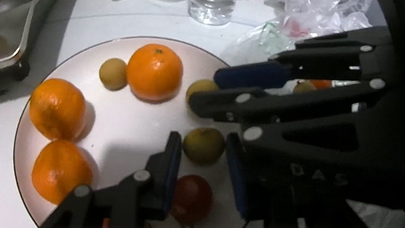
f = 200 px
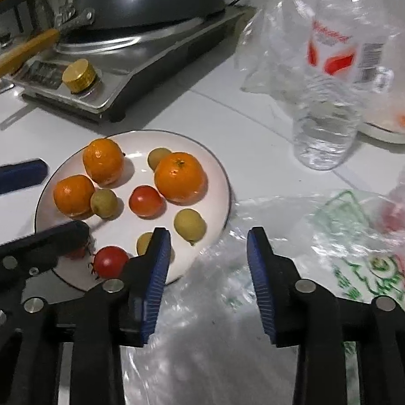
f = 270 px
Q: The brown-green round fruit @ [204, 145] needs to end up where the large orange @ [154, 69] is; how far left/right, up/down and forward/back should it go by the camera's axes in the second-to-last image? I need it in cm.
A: Left by 3.3 cm, up by 4.5 cm, forward by 2.2 cm.
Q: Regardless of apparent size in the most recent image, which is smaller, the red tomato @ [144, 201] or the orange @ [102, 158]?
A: The red tomato.
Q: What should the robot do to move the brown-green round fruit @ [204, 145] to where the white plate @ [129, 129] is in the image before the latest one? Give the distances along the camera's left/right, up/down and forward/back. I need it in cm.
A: Left by 5.4 cm, up by 0.3 cm, forward by 2.7 cm.
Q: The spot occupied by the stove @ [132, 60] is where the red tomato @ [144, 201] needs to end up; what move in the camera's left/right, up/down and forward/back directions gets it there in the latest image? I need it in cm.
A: Left by 4.0 cm, up by 15.8 cm, forward by 8.7 cm.
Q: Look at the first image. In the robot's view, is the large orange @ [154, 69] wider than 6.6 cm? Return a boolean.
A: False
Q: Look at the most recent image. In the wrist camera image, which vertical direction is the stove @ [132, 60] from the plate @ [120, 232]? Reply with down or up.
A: Up.
